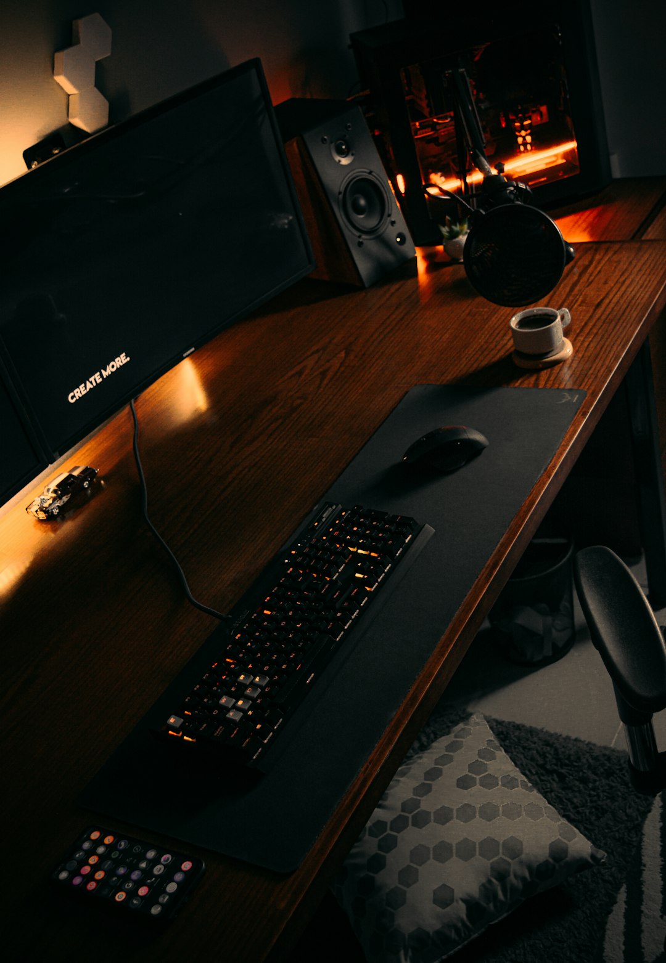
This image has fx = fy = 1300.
What distance is the trash bin at pixel (537, 605) from the camera at? Reply in plain English.
Approximately 230 cm.
Which object, the black cable at pixel (154, 528) or the black desk mat at pixel (377, 651), has more distance to the camera? Reply in plain English.
The black cable.
Along the viewing direction, how far away is the mechanical keyboard at pixel (290, 632)? Reply in plain English.
147 cm from the camera.
